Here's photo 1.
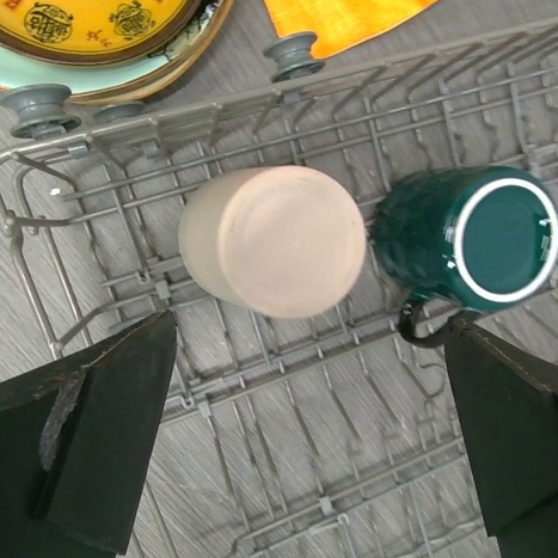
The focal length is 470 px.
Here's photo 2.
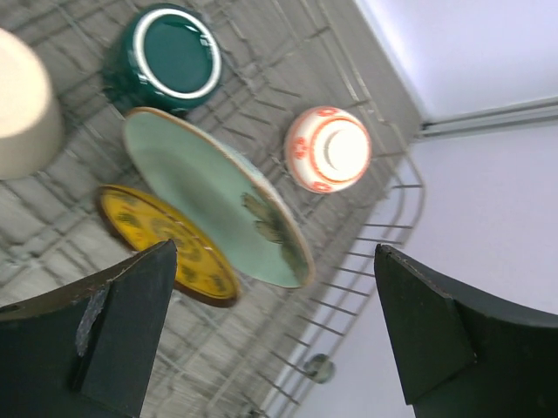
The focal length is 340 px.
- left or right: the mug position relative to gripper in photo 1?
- Right.
